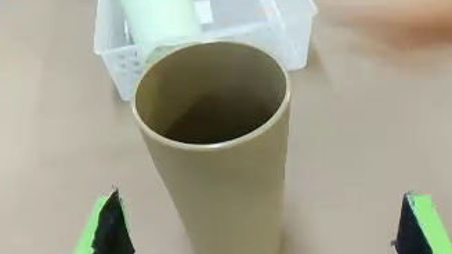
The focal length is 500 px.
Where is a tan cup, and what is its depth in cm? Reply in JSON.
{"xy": [213, 104], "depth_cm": 32.1}
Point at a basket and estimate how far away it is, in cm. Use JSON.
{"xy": [252, 0], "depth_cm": 62.7}
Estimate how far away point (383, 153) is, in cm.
42.2
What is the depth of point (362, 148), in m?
0.43
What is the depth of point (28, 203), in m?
0.40
